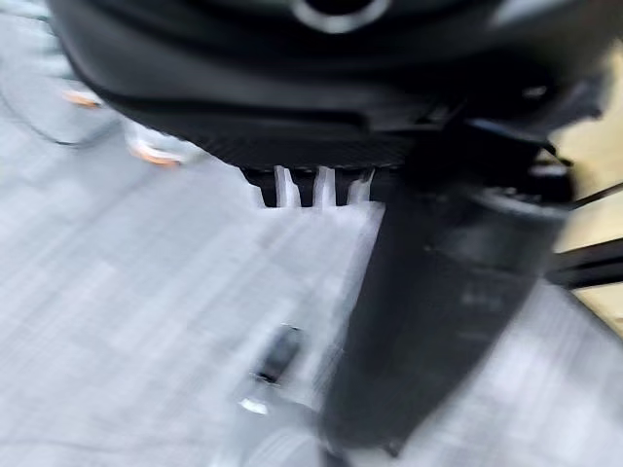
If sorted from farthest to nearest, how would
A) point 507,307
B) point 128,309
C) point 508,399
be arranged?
1. point 508,399
2. point 128,309
3. point 507,307

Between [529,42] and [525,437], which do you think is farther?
[525,437]

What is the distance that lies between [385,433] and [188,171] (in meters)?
0.723

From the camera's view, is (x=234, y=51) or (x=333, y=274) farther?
(x=333, y=274)

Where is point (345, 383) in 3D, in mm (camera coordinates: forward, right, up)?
(107, 7, -50)

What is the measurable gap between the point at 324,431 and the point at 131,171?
0.745 meters

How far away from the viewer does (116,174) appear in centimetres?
66.9

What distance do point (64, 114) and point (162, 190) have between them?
29.7 centimetres

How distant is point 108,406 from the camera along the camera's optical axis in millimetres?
555

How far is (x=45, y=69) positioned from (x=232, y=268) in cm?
67.7

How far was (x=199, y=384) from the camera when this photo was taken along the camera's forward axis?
1.931 ft

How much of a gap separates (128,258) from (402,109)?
0.726 metres

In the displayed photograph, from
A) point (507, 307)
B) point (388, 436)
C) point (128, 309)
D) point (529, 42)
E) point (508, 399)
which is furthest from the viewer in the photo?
point (508, 399)

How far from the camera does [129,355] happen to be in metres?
0.582

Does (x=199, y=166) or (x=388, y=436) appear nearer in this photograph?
(x=388, y=436)

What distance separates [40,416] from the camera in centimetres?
53.1

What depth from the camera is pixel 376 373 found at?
8.4cm

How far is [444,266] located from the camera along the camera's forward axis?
0.210 ft

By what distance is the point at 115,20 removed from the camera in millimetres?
34

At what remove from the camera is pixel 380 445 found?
123mm

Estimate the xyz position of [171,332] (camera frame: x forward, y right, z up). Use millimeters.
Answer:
(605, -317, -180)

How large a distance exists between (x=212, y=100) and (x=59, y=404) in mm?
761

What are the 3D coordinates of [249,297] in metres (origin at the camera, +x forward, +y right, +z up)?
(0.648, -0.169, -0.116)
